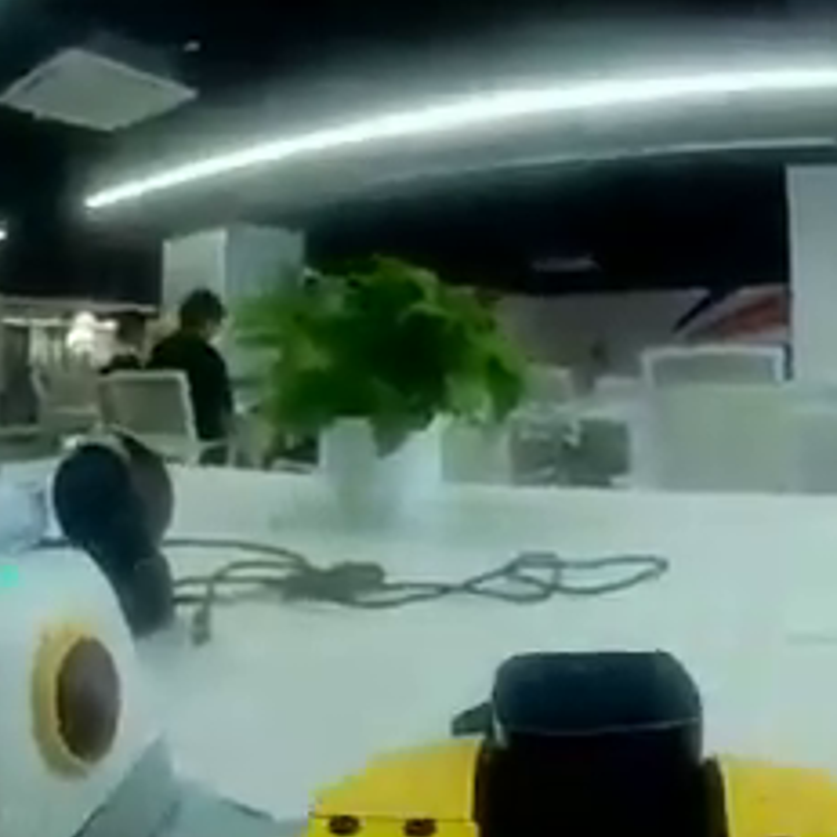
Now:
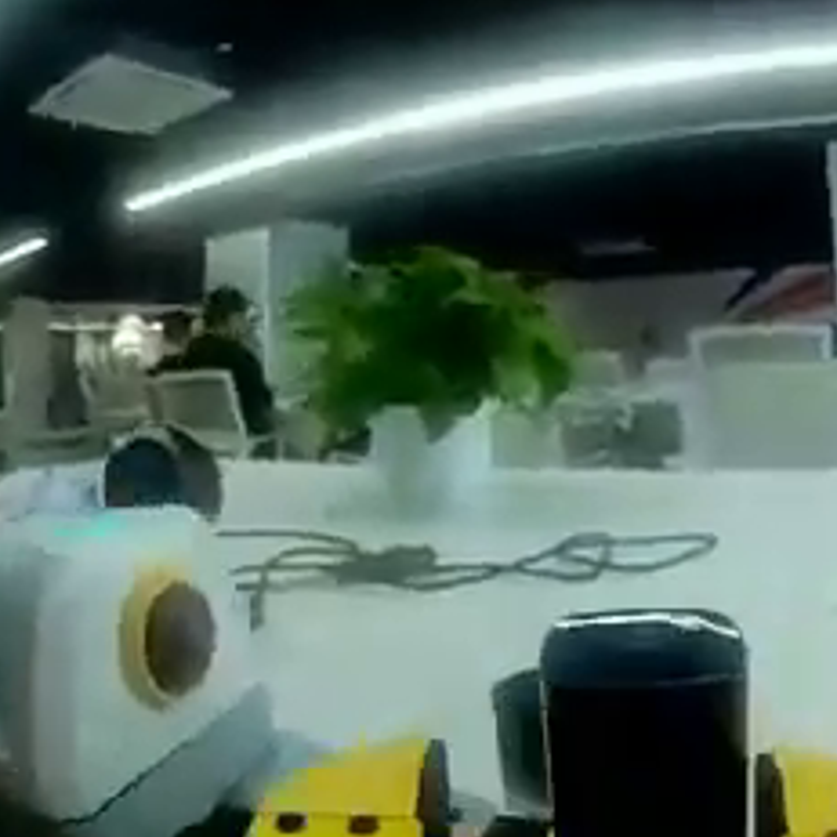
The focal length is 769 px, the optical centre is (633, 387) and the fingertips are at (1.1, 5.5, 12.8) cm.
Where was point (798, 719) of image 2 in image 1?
[745, 730]
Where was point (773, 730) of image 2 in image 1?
[718, 743]
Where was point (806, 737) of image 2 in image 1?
[751, 746]
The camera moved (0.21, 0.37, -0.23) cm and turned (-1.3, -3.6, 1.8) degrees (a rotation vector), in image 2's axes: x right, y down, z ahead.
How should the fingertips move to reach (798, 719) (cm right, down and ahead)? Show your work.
In image 1: (745, 730)
Lens distortion: too large to triangulate
Estimated depth ≈ 33.9 cm
Right of the camera ≈ 8.0 cm
Down from the camera ≈ 15.9 cm
Offset = (right, down, depth) - fingertips = (8.0, 15.9, 33.9) - (1.1, 5.5, 12.8) = (6.9, 10.4, 21.1) cm
Between the fingers? no
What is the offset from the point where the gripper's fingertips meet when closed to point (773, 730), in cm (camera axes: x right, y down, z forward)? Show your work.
In image 1: (718, 743)
Lens distortion: too large to triangulate
Estimated depth ≈ 32.9 cm
Right of the camera ≈ 6.5 cm
Down from the camera ≈ 16.0 cm
Offset = (right, down, depth) - fingertips = (6.5, 16.0, 32.9) - (1.1, 5.5, 12.8) = (5.4, 10.5, 20.1) cm
Between the fingers? no
